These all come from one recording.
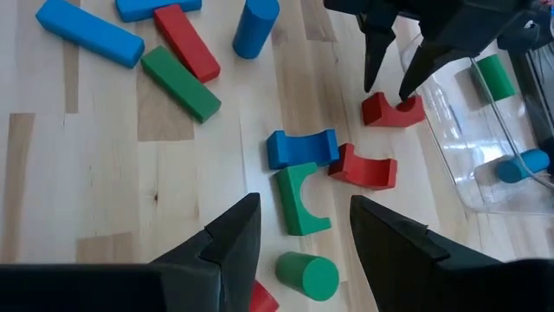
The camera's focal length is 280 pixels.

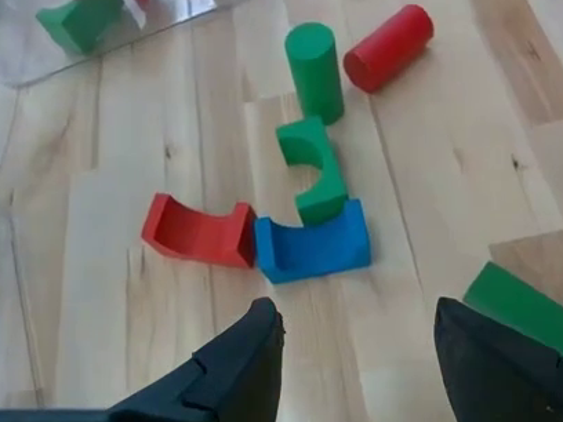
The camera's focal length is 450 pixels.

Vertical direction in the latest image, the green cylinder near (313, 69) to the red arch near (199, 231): down.
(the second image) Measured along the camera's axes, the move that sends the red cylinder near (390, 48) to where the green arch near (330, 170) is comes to 4 cm to the left, 9 cm down and 4 cm back.
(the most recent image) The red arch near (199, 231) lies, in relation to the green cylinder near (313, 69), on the left side of it in the image.
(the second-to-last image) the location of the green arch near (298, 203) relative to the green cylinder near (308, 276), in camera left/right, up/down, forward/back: 1 cm to the left, 4 cm up and 4 cm forward
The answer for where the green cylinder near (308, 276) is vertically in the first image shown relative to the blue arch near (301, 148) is down.
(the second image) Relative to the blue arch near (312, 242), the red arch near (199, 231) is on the left in the image.
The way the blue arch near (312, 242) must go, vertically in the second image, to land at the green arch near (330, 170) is up.
